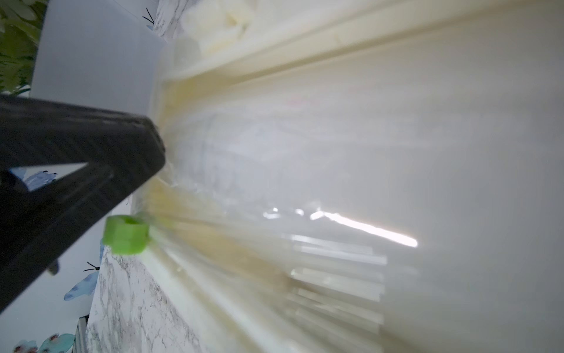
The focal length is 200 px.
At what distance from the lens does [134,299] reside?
0.905 ft

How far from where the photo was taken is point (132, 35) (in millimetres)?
155

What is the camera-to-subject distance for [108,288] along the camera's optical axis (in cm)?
35.8

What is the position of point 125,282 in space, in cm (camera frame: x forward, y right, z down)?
(30.6, -24.6, 15.6)

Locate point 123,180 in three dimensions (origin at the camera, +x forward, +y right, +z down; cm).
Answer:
(6.4, -5.2, 0.2)

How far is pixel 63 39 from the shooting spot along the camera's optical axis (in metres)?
0.126

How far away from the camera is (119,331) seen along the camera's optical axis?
0.967ft

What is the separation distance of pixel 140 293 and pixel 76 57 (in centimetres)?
26.5

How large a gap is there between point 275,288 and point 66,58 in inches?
7.68

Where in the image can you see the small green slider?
(124, 234)

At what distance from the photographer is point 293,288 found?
81 mm

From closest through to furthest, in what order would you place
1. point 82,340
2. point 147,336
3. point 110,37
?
1. point 110,37
2. point 147,336
3. point 82,340

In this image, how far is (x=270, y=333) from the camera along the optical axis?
0.062 metres

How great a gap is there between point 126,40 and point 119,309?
1.172 feet

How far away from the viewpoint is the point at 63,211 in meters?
0.060

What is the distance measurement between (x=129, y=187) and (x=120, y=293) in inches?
14.42

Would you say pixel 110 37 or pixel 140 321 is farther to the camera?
pixel 140 321

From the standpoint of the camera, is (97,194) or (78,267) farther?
(78,267)
